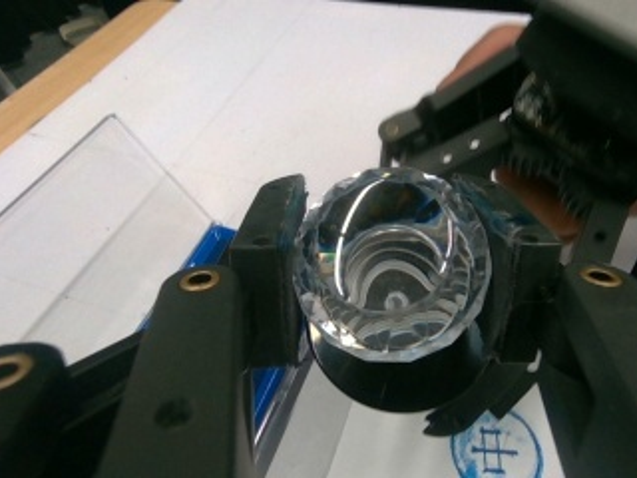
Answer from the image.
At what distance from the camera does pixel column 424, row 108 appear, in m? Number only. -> 0.151
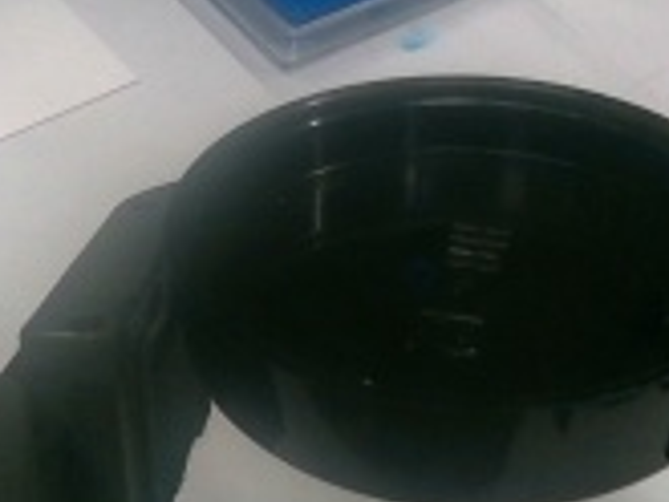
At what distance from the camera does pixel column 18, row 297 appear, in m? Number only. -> 0.170
